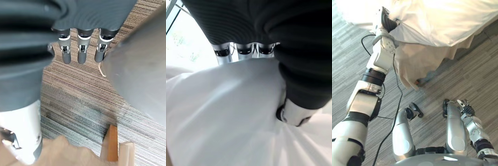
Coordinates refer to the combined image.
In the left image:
Operator: Distance of the point at (x=72, y=147) from the lens?
Robot: ~33.9cm
Operator: What depth would a depth sensor at the camera report for the point at (x=67, y=42)?
Robot: ~13.6cm
Operator: What depth would a depth sensor at the camera report for the floor at pixel (x=81, y=93)?
Robot: ~60.0cm
Operator: What is the distance between the camera and the point at (x=82, y=139)?
Robot: ~65.4cm
Operator: Report the depth value at the point at (x=51, y=110).
Robot: ~68.1cm
